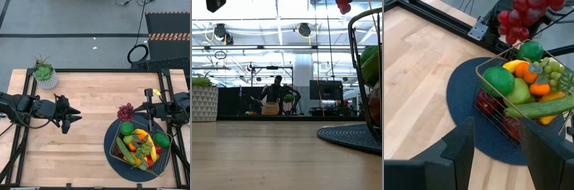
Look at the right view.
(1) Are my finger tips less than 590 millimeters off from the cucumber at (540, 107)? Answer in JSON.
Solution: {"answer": true}
